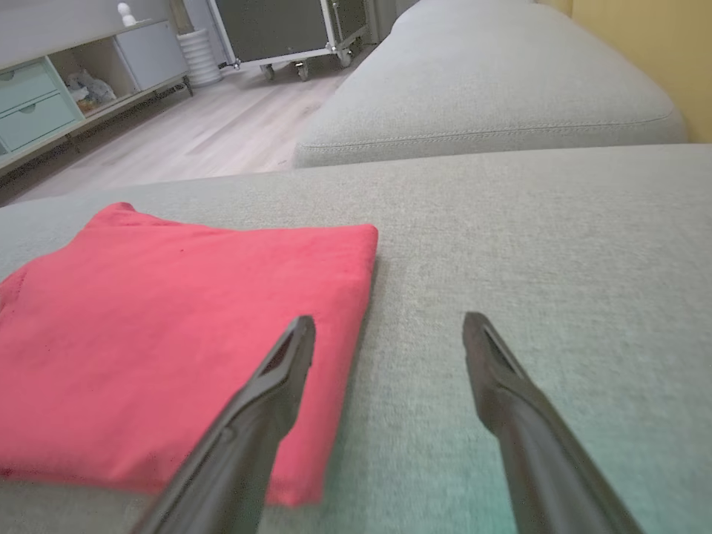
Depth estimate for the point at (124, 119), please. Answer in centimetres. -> 267.3
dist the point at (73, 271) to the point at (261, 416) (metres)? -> 0.191
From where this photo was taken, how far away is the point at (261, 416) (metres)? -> 0.073
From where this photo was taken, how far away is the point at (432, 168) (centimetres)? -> 32.2
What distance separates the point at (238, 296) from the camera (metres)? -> 0.164
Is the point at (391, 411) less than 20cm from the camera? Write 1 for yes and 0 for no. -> 1
